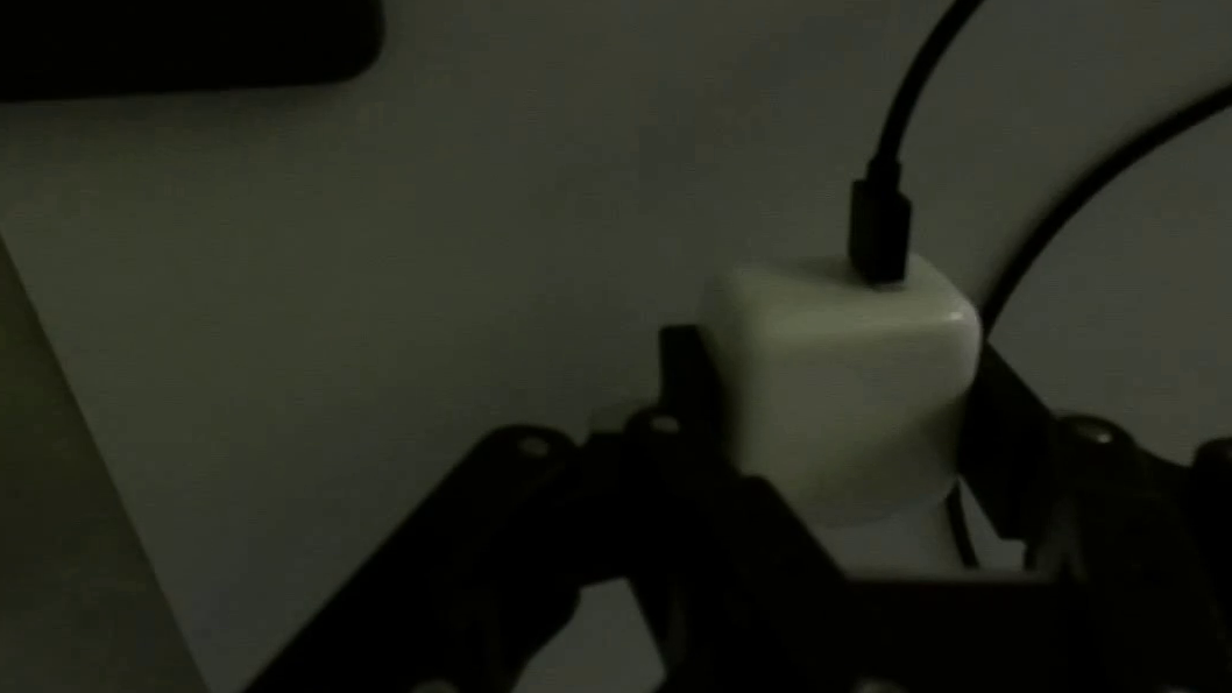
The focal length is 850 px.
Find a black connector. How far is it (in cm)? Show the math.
Position in the image: (880, 206)
Opposite edges: (875, 285), (884, 160)
Apparent span = √((884 − 875)² + (285 − 160)²) = 125 px
Physical span ≈ 2.1 cm
Distance = focal length × physical span ÷ apparent span = 850 × 2.1 ÷ 125 = 14.3 cm
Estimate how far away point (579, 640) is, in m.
0.237
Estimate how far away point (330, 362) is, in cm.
21.5
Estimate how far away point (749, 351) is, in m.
0.136
